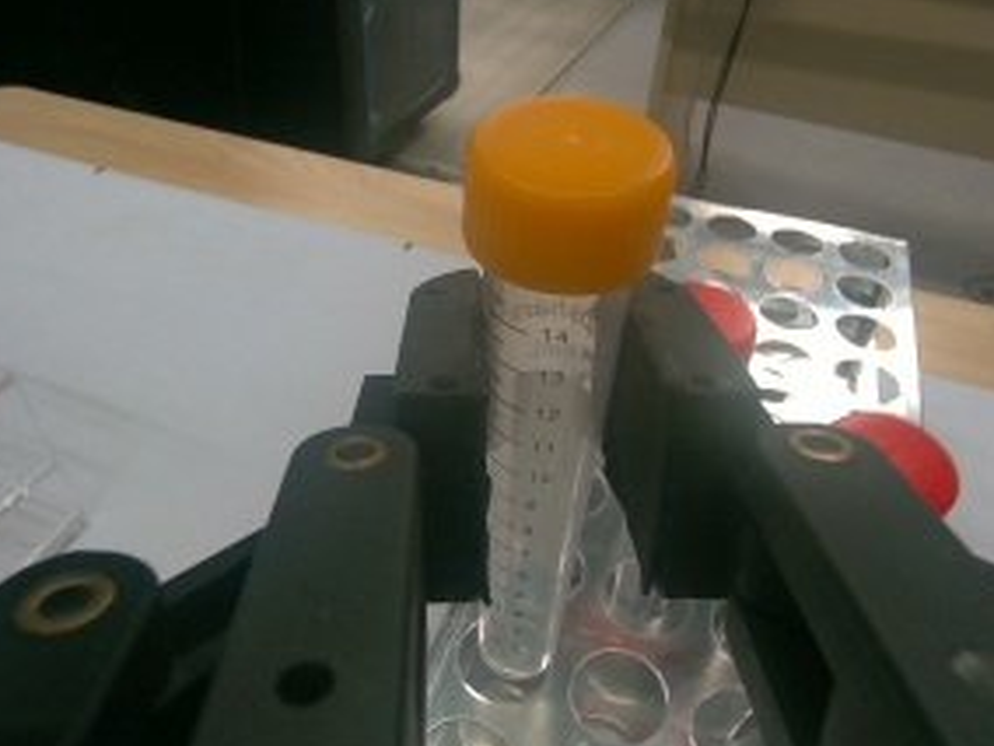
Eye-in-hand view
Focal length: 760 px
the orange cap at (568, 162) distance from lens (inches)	2.6
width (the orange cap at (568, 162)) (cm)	1.8
